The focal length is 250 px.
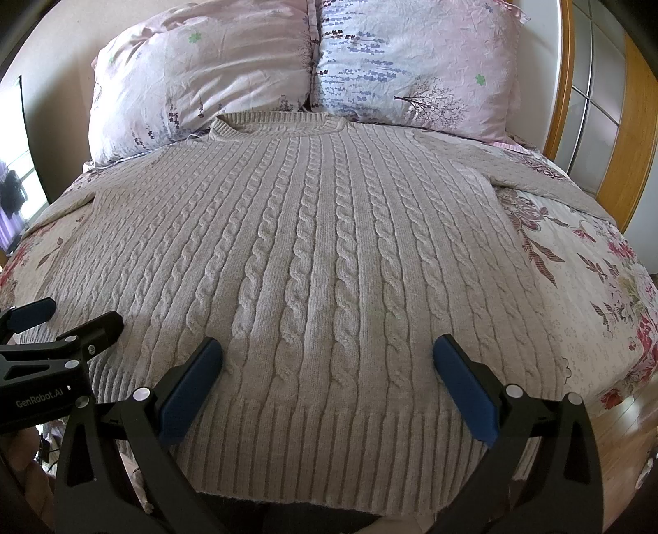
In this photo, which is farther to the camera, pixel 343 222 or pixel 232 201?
pixel 232 201

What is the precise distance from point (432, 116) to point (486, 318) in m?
0.416

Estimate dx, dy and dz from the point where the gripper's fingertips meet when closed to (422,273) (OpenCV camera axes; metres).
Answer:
(0.053, -0.033, 0.011)

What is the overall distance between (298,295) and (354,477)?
0.299ft

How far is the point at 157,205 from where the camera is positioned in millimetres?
208

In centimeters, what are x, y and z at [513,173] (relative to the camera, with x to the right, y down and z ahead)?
(28.1, -14.2, 29.0)

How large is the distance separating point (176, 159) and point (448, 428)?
1.412 feet

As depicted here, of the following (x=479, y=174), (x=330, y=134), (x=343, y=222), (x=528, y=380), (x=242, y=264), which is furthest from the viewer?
(x=330, y=134)

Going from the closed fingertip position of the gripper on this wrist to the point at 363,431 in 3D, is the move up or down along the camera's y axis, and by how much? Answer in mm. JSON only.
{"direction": "down", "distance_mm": 29}

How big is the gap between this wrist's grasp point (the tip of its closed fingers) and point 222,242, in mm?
95

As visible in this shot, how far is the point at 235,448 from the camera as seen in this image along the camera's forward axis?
78 mm

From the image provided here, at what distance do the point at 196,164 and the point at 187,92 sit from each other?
0.611 ft

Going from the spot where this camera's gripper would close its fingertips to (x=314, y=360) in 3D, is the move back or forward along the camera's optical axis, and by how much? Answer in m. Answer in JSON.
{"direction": "back", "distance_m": 0.023}

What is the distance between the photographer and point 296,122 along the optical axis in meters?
0.373

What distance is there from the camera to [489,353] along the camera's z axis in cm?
10.2

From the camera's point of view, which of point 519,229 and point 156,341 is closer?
point 156,341

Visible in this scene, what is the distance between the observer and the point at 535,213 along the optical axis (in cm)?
20.8

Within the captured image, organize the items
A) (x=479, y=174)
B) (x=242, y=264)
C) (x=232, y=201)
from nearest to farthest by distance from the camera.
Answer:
1. (x=242, y=264)
2. (x=232, y=201)
3. (x=479, y=174)

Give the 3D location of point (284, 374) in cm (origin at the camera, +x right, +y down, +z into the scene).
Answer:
(-1.9, 4.6, 10.1)

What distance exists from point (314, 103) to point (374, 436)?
0.488 m

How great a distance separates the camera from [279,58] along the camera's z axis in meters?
0.323

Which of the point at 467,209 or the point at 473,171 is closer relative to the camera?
the point at 467,209

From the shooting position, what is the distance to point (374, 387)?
0.097m

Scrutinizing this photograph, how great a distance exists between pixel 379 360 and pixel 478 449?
6.4 cm

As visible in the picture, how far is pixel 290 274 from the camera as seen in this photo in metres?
0.140

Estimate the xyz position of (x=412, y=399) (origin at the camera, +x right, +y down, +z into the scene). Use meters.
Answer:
(0.035, 0.056, 0.093)

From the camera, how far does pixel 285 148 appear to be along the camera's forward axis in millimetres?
296
